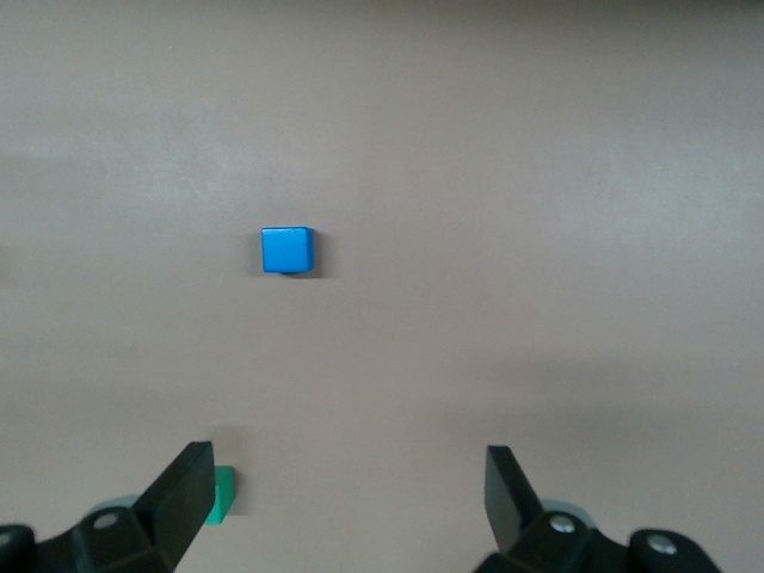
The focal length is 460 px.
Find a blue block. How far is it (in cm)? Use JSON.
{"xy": [288, 245], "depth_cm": 51.3}
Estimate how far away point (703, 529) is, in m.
0.599
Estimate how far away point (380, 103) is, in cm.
54.0
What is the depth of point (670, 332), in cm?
57.2
